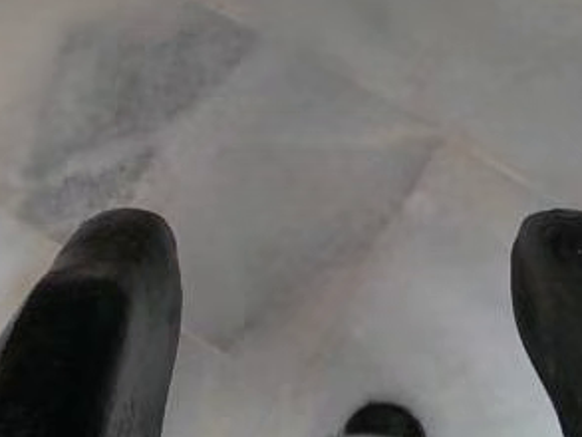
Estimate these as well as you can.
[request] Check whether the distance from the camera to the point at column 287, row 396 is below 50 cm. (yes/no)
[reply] no
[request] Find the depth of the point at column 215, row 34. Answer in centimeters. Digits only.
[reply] 70.0
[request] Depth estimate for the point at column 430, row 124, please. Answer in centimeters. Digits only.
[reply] 65.4
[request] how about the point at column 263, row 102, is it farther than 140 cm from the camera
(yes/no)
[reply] no
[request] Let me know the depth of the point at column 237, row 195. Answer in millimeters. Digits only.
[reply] 672
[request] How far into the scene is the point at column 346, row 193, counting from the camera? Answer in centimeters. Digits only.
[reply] 65.6
